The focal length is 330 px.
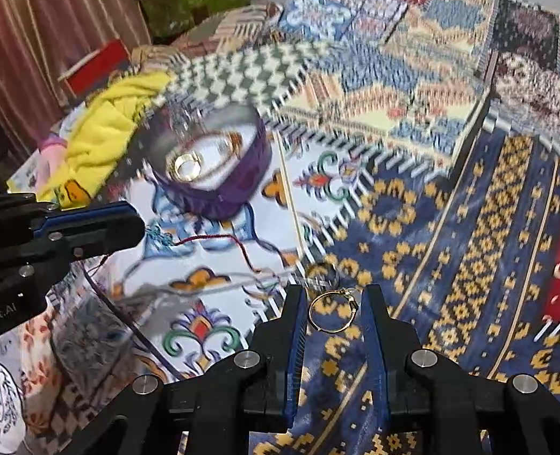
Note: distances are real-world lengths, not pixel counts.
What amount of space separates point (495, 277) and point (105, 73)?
134.1cm

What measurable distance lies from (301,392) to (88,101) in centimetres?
98.3

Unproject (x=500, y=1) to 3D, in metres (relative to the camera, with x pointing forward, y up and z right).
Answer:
(0.446, 0.467, 0.432)

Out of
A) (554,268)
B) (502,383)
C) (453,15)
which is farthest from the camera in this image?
(453,15)

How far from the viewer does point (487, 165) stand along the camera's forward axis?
20.4 cm

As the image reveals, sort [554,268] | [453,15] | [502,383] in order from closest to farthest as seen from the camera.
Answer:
[502,383]
[554,268]
[453,15]

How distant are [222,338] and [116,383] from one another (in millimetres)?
78

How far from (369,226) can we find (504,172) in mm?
110

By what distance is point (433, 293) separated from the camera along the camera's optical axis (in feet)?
0.60

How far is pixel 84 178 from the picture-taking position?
0.46 metres

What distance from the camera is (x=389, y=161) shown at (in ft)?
0.76

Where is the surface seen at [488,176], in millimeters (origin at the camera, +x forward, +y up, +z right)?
(203, 36, 148)

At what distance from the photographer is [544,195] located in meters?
0.18

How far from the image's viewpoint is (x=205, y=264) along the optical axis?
225 millimetres

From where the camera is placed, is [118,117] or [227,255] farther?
[118,117]

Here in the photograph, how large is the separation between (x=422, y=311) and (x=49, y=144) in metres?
0.82

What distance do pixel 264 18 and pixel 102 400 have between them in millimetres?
1087

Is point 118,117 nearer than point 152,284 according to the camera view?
No

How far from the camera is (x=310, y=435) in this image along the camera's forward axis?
0.480 feet

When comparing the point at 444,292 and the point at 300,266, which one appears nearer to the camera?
the point at 444,292

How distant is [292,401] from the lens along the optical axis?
0.07 meters

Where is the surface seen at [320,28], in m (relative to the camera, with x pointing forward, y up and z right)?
(0.514, 0.355, 0.062)

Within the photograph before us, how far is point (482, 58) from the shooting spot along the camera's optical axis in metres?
0.42
